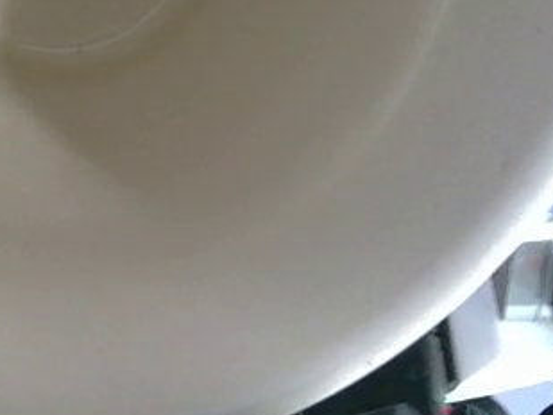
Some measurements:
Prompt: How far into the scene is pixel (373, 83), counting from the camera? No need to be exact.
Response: approximately 106 mm

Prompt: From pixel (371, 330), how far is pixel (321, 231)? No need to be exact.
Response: approximately 17 mm

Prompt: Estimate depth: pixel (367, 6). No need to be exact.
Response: approximately 111 mm

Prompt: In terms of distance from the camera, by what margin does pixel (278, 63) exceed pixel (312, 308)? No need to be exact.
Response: approximately 33 mm

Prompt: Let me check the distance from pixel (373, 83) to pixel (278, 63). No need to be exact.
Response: approximately 18 mm

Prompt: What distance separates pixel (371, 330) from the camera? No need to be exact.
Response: approximately 82 mm

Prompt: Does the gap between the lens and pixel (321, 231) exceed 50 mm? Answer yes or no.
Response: yes

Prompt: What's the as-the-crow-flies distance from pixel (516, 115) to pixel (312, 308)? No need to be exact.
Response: approximately 29 mm

